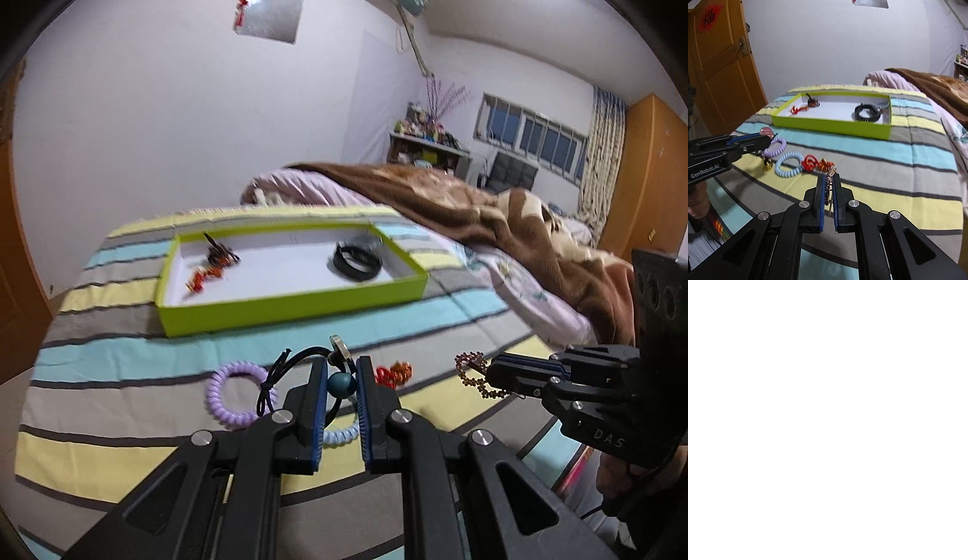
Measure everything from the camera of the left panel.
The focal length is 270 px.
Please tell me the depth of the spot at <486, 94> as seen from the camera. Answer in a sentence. The spot at <486, 94> is at a depth of 171.8 centimetres.
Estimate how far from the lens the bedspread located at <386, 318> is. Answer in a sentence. The bedspread located at <386, 318> appears at a camera distance of 27.0 centimetres.
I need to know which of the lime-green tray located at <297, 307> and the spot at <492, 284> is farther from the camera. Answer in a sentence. In terms of distance to the camera, between the lime-green tray located at <297, 307> and the spot at <492, 284> the larger belongs to the spot at <492, 284>.
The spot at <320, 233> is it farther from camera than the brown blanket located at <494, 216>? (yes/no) no
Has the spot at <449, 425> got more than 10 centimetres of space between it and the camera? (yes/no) yes
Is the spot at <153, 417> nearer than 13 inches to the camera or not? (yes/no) yes
